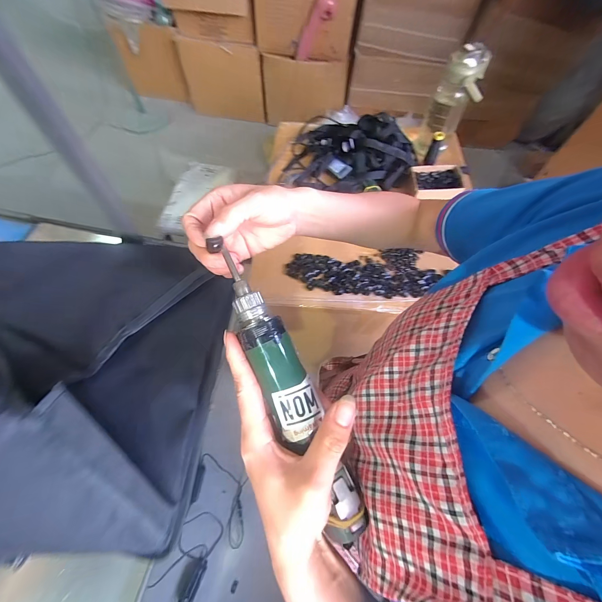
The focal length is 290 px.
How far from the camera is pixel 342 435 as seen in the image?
0.640ft

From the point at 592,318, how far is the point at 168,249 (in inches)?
15.36

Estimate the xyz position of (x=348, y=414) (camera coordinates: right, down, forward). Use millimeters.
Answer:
(33, 79, 199)

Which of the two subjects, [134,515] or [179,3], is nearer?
[134,515]

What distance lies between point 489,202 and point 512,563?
11.92 inches

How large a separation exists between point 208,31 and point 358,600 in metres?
2.762

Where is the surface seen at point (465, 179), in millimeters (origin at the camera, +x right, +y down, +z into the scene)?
(465, -343, 806)

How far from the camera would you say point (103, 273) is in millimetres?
355

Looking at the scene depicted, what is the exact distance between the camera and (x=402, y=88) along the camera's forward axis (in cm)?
200.5

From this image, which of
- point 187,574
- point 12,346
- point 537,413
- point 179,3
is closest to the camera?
point 537,413

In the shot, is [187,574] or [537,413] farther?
[187,574]

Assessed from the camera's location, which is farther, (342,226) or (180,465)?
(342,226)

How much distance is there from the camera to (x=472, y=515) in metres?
0.154

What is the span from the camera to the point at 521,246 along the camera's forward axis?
0.244 meters

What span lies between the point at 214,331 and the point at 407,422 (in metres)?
0.205

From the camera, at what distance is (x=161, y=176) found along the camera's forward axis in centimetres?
205.7

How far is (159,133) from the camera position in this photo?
2.110 metres

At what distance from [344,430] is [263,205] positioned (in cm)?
20.2

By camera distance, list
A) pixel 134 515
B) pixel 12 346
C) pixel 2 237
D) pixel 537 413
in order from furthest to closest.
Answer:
pixel 2 237 > pixel 12 346 > pixel 134 515 > pixel 537 413

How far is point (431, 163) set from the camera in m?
0.854

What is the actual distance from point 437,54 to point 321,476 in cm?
249.1

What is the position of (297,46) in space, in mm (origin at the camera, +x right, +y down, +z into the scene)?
(-23, -1649, 1851)

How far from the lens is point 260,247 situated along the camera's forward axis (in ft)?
1.017
